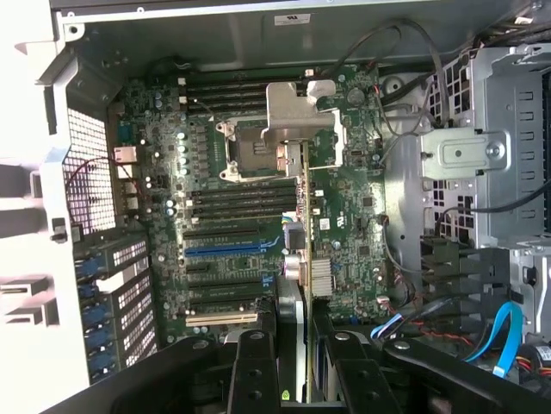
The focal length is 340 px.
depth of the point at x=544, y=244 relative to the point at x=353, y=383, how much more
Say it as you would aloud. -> twenty centimetres
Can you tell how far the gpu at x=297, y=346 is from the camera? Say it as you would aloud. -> thirteen centimetres
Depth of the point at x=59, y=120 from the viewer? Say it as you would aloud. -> twenty-six centimetres
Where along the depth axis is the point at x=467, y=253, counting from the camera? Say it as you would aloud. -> thirty-four centimetres
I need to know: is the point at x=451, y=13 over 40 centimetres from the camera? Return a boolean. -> false
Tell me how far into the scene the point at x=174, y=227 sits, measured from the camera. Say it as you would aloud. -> forty centimetres
